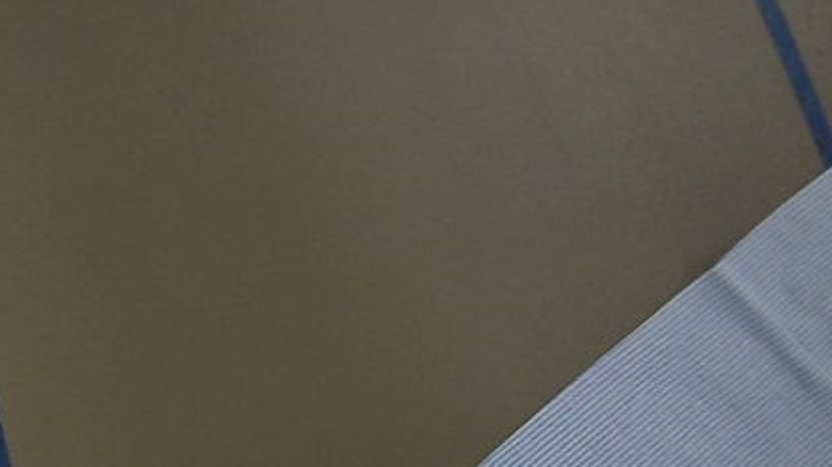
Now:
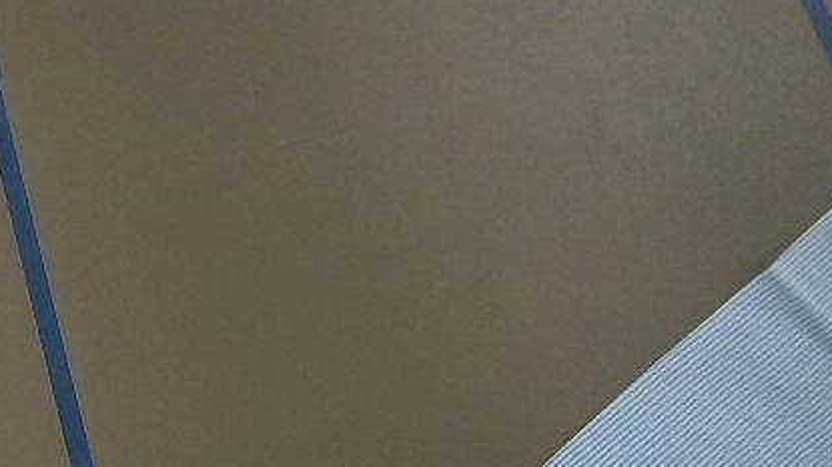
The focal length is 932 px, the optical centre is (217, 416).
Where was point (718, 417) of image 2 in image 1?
[661, 421]
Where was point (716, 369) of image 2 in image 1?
[661, 371]
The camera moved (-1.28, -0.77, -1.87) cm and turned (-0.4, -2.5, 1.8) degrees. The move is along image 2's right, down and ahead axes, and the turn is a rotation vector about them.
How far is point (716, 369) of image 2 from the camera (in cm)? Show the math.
Same point in image 1: (661, 371)
Lens distortion: small
With the camera's turn undone = (661, 371) rotated by (0.4, 2.5, -1.8) degrees = (710, 349)
Parallax in y = 349 − 369 = -20 px
Pixels from centre = 349 − 416 = -67 px
Depth = (focal length × move down − pixels from centre × move ahead) ÷ parallax = (932 × (-0.77) − (-67) × (-1.87)) ÷ (-20) = (-717.64 − 125.29) ÷ (-20) = -842.93 ÷ (-20) = 42.1 cm
